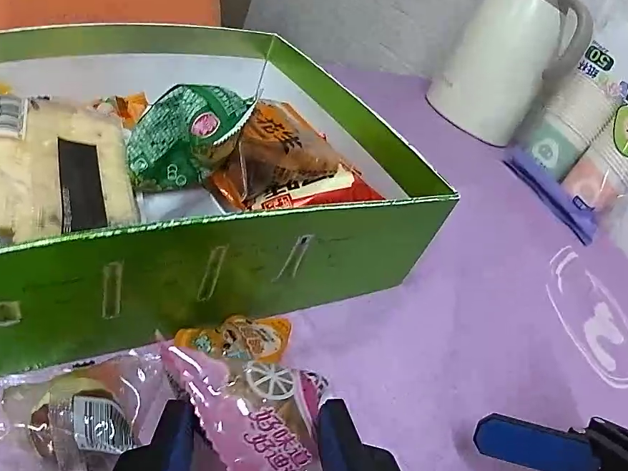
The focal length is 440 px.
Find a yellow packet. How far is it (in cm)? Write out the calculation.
Position in the image: (244, 338)
Endpoints: (177, 331), (288, 340)
Size in pixels = √((288 - 177)² + (340 - 331)²) = 111 px
Real size ≈ 4.5 cm
Depth = focal length · real size / size in pixels = 440 · 4.5 / 111 = 17.8 cm
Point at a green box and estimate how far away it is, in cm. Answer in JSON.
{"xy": [61, 298], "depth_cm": 13.3}
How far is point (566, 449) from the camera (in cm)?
13.7
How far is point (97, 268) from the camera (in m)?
0.130
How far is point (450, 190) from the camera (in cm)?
20.1
